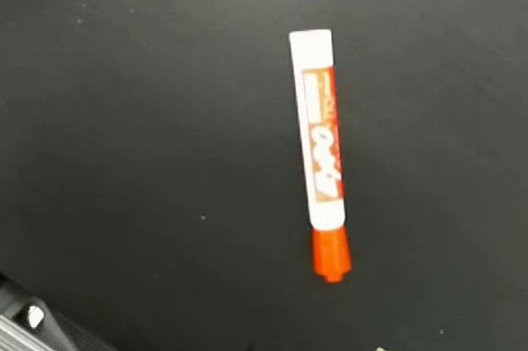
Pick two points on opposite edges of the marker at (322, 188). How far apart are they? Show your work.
Physical size ≈ 12.5 cm
Edge pixels: (310, 31), (330, 282)
Apparent size = sqrt((330 - 310)^2 + (282 - 31)^2) = 252 px
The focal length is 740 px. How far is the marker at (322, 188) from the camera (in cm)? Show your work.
Distance = focal length * physical size / apparent size = 740 * 12.5 / 252 = 36.7 cm
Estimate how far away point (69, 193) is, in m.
0.362
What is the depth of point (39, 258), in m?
0.371
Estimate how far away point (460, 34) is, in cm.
35.6
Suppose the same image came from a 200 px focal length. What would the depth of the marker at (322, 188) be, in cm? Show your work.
Distance = focal length * physical size / apparent size = 200 * 12.5 / 252 = 9.9 cm
